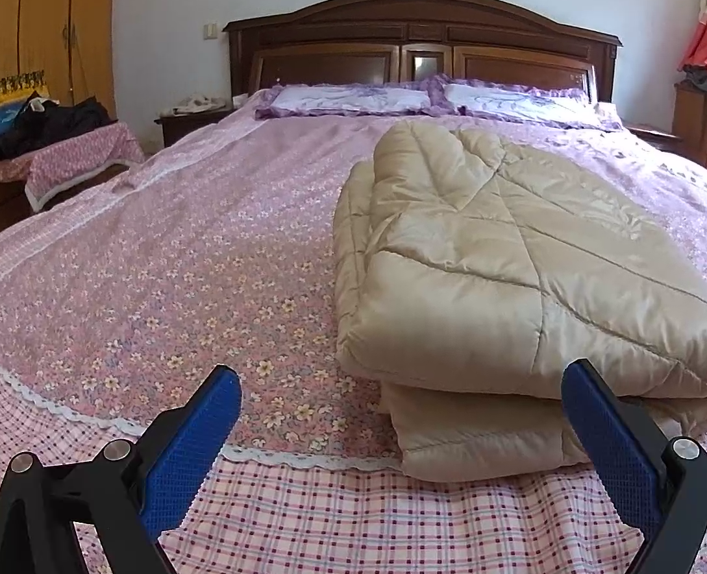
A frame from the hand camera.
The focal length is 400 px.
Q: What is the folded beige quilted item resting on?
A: It is resting on the bed.
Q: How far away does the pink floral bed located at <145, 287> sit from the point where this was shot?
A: 0.325 m.
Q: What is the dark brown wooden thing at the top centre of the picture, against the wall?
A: A bed headboard.
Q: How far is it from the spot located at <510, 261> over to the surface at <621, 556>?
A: 0.145 m.
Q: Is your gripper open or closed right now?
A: My gripper is open.
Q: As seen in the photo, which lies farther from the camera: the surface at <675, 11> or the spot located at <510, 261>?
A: The surface at <675, 11>.
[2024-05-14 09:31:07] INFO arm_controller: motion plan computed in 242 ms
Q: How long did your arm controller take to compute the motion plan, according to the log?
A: The motion plan was computed in 242 ms.
